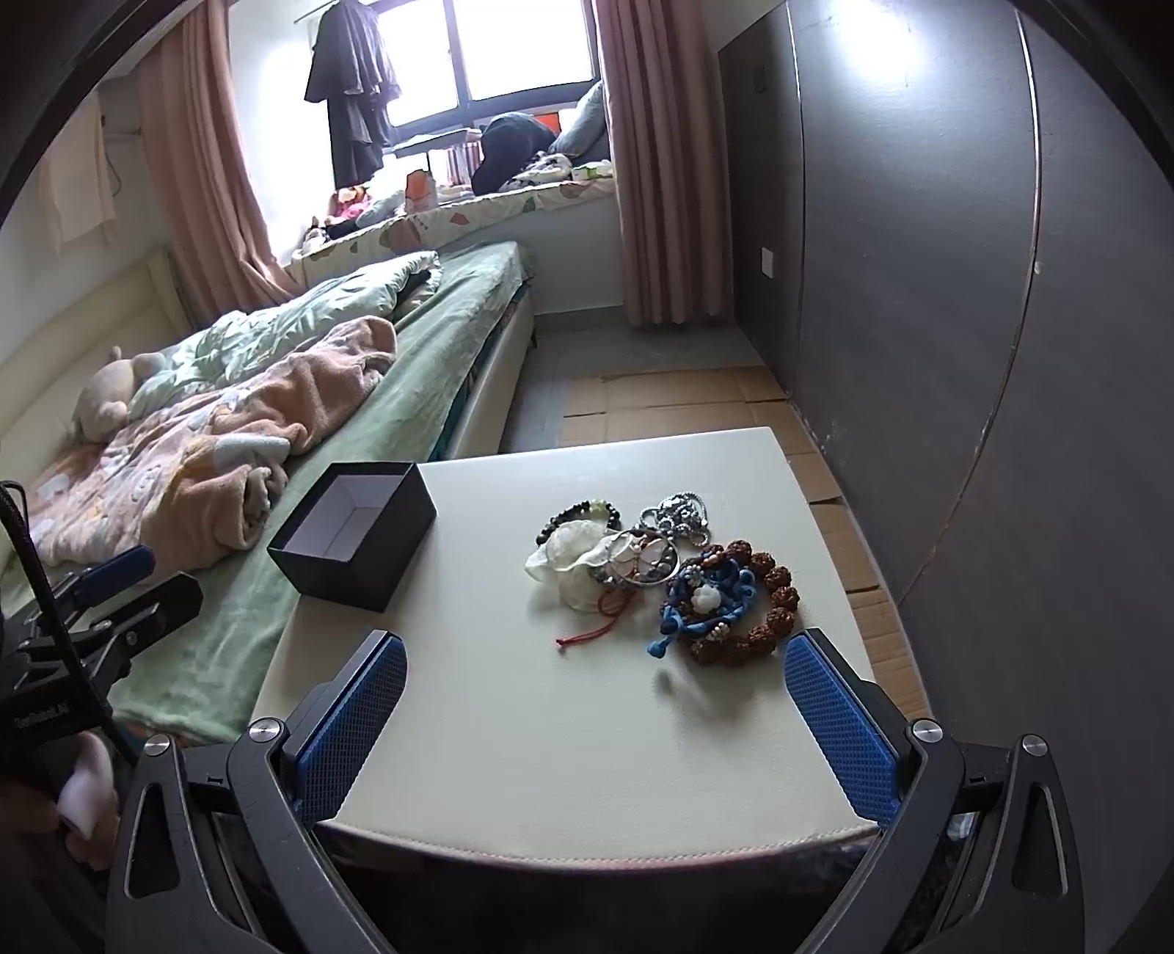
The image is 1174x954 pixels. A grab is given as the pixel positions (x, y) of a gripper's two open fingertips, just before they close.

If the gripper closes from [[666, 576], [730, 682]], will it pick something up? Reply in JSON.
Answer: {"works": true}

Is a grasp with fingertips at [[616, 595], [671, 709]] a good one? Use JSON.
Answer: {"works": false, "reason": "slips"}

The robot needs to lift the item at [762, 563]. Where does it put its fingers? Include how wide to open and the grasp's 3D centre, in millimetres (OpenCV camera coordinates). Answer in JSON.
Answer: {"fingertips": [[668, 589], [803, 602]], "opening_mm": 90, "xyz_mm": [92, 59, 279]}

